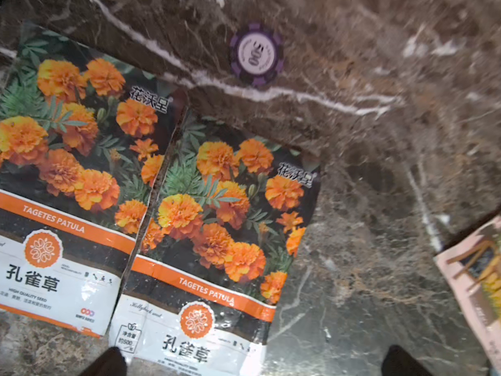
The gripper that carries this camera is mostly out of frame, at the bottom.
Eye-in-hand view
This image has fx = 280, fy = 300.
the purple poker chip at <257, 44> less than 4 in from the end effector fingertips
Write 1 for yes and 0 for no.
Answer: 0
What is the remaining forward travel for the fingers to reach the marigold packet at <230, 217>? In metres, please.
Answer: 0.111 m
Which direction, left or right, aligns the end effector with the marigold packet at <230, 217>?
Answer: left
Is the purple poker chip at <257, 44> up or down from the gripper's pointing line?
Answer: up
